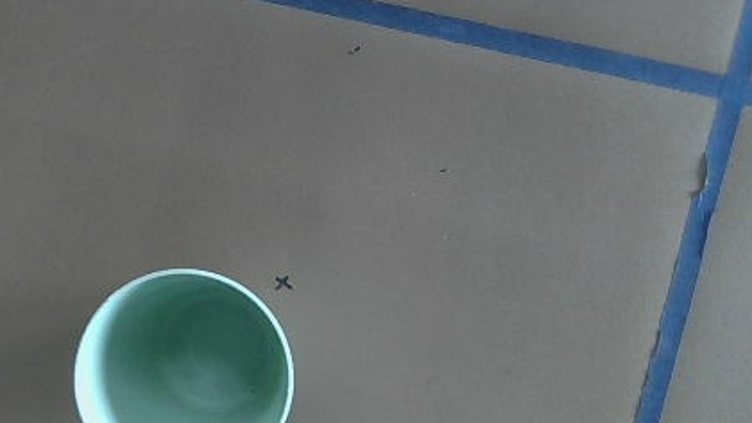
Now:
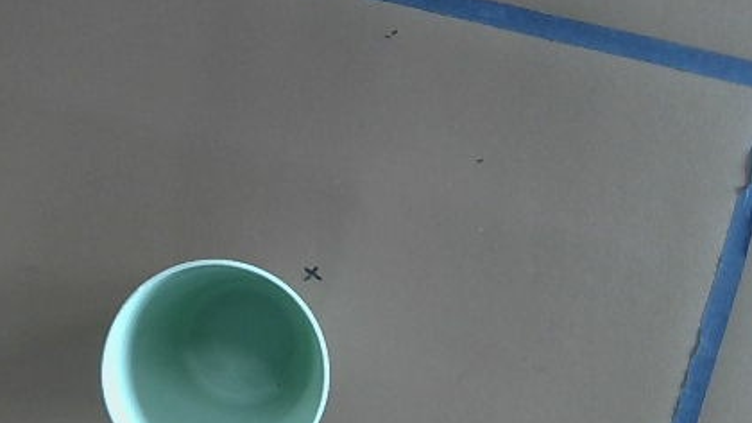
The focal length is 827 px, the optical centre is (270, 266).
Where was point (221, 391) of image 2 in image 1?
[196, 399]
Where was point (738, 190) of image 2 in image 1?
[692, 195]
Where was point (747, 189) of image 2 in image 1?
[701, 193]
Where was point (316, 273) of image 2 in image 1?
[286, 282]
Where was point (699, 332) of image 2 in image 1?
[658, 333]
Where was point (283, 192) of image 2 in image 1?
[253, 204]
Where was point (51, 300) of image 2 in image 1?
[29, 313]
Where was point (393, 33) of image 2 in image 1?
[356, 49]
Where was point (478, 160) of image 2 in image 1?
[441, 170]
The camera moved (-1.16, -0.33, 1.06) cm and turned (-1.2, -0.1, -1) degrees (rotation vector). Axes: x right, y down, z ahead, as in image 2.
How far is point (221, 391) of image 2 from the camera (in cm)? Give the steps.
Match in image 1: (196, 399)
Lens distortion: small
Corrected for the turn = (196, 399) rotated by (1.2, 0.1, 1) degrees = (196, 380)
Shift in x = 196 − 221 = -25 px
Pixels from centre = 196 − 270 = -74 px
Depth = (focal length × move right − pixels from centre × move ahead) / shift = (827 × (-1.16) − (-74) × 1.06) / (-25) = (-959.32 − (-78.44)) / (-25) = -880.88 / (-25) = 35.2 cm
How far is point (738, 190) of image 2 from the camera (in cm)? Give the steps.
Match in image 1: (692, 195)
Lens distortion: small
Corrected for the turn = (692, 195) rotated by (1.2, 0.1, 1) degrees = (696, 185)
Shift in x = 696 − 738 = -42 px
Pixels from centre = 696 − 270 = 426 px
Depth = (focal length × move right − pixels from centre × move ahead) / shift = (827 × (-1.16) − 426 × 1.06) / (-42) = (-959.32 − 451.56) / (-42) = -1410.88 / (-42) = 33.6 cm
